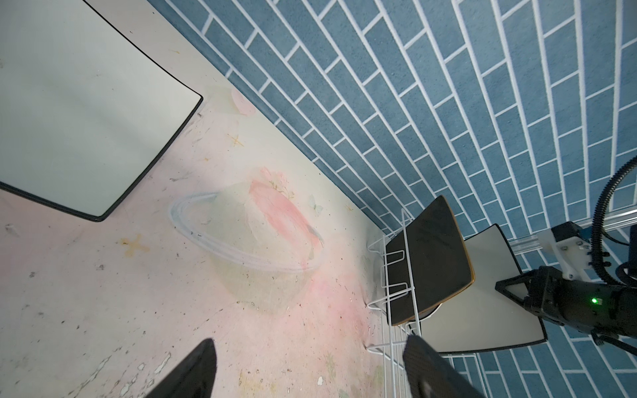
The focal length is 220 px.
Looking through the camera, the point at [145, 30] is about thirty-two centimetres away.
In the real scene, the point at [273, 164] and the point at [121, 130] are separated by twenty-two centimetres, point to point.
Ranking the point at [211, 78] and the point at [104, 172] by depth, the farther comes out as the point at [211, 78].
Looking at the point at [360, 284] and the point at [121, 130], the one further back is the point at [360, 284].
